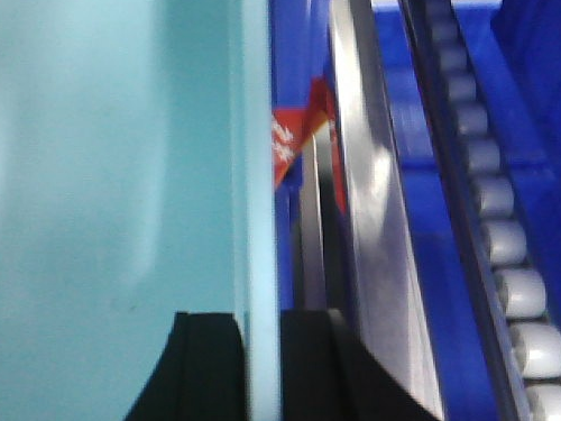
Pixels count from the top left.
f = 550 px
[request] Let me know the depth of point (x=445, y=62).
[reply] Roughly 47.5 centimeters.
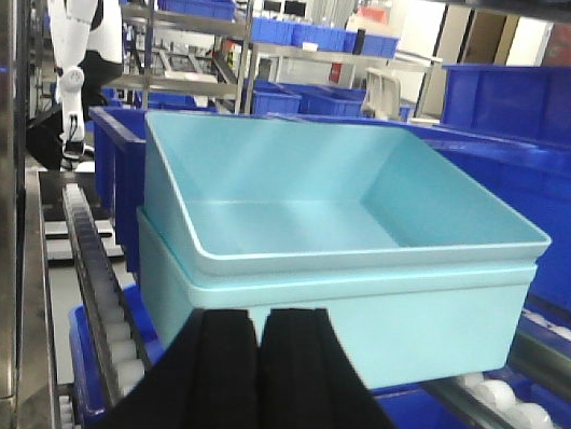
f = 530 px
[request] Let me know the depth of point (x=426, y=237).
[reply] Roughly 60.5 centimeters.
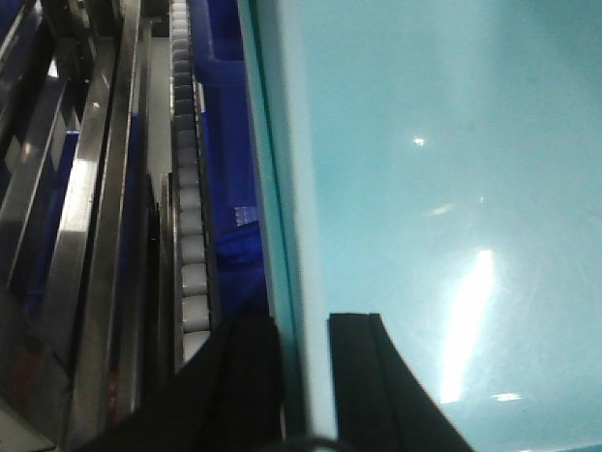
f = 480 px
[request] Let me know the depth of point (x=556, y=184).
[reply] Roughly 21.4 centimeters.
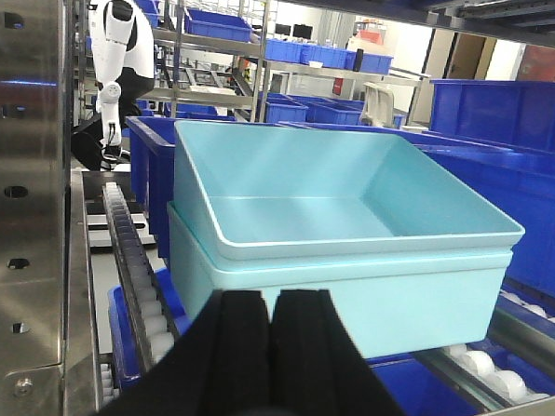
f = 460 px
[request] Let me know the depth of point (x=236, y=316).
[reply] Roughly 10.8 centimeters.
